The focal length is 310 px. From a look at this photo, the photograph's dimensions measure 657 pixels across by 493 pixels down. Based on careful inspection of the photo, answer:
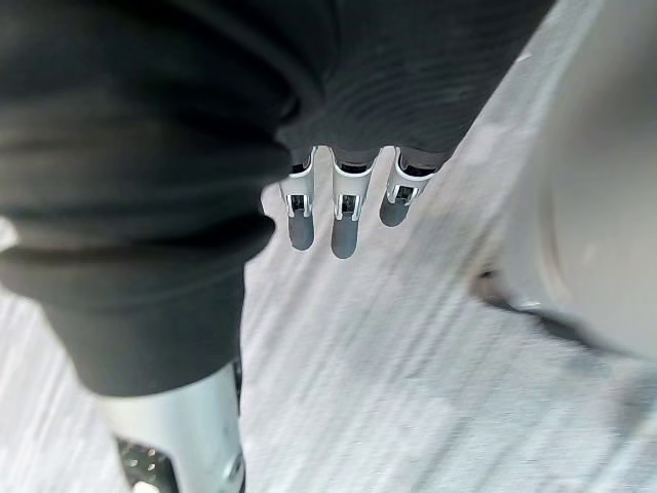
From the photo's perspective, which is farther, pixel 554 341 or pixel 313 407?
pixel 313 407

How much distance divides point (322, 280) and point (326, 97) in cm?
57.3

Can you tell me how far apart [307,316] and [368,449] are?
26.6 centimetres

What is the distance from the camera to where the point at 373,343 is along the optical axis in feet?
1.889

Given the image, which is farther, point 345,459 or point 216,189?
point 345,459

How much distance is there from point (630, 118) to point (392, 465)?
0.592m

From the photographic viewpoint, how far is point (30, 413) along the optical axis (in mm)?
1171

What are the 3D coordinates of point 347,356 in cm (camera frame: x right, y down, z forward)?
(5.3, 19.1, 59.6)

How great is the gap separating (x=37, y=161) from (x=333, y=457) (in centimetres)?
68.6

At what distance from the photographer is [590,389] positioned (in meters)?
0.436

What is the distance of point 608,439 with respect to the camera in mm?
423

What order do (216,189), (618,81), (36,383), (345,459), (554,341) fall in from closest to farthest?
1. (216,189)
2. (618,81)
3. (554,341)
4. (345,459)
5. (36,383)

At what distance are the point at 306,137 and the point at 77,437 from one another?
1367 mm

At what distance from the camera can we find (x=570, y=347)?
17.70 inches

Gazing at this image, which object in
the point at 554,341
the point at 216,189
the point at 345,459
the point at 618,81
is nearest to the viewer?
the point at 216,189

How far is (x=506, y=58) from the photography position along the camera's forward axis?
2.41 inches

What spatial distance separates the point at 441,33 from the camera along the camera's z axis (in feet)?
0.169

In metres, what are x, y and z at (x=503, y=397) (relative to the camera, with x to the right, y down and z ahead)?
(0.285, 0.219, 0.481)

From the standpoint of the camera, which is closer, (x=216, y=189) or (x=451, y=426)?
(x=216, y=189)

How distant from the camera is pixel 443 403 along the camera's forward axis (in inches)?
20.32

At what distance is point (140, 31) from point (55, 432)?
151.5 cm

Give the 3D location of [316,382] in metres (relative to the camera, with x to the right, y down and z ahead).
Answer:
(-0.007, 0.251, 0.621)

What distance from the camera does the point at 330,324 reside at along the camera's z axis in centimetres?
61.7
